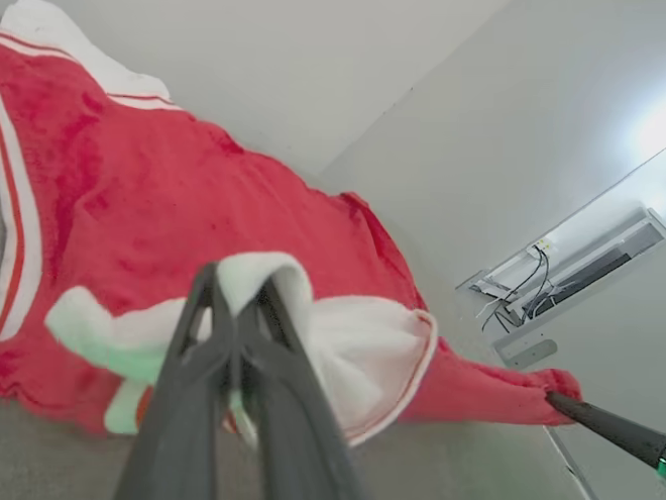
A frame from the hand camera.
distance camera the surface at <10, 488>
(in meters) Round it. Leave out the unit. 0.15
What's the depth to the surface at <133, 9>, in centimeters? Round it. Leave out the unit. 52
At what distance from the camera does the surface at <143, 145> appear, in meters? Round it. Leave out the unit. 0.30
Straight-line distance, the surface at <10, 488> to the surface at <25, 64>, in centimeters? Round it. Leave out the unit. 23
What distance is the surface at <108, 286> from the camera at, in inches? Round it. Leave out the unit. 8
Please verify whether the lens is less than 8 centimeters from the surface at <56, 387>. No
